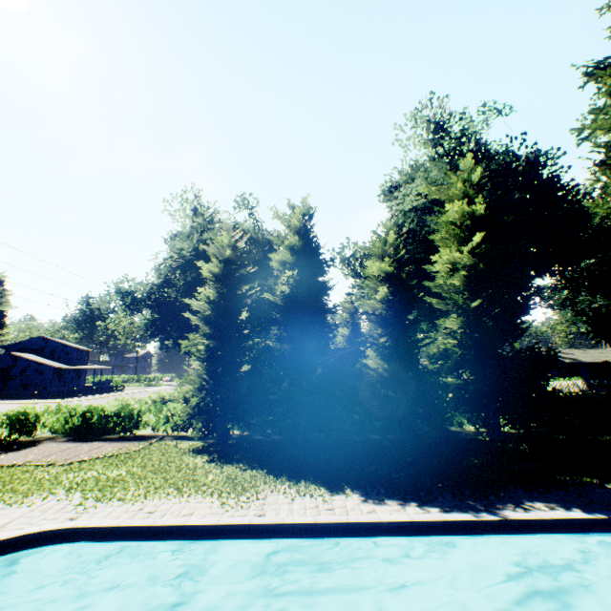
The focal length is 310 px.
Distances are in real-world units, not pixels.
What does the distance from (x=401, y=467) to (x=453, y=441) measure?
5.72 meters

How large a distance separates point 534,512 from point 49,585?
1253 centimetres

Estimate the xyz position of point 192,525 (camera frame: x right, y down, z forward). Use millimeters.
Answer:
(-2874, 5591, 7762)

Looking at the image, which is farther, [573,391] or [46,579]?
[573,391]

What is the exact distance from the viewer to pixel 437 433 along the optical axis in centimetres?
1811

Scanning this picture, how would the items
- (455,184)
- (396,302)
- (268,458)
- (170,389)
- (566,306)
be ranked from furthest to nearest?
(170,389), (566,306), (455,184), (396,302), (268,458)

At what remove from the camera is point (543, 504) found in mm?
8750

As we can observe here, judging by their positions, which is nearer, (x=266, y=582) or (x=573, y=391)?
(x=266, y=582)

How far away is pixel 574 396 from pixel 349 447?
1280 inches

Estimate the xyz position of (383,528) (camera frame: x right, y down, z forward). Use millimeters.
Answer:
(2002, 5735, 7859)

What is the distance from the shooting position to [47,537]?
7590 millimetres

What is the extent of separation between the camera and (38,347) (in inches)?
2201

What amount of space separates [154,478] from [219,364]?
6196 mm

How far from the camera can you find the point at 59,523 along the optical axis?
309 inches

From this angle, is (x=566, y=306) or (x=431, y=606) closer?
(x=431, y=606)

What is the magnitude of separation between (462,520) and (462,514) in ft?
1.00

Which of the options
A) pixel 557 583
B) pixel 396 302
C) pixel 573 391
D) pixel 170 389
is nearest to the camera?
pixel 557 583

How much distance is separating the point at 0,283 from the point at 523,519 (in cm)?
9441

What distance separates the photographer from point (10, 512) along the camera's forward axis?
859cm

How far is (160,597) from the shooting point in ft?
24.6

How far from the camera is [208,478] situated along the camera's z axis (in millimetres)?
10969

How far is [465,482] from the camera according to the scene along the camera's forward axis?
10297 mm

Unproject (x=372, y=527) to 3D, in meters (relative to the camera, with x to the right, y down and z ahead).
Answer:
(1.73, 5.71, 7.86)
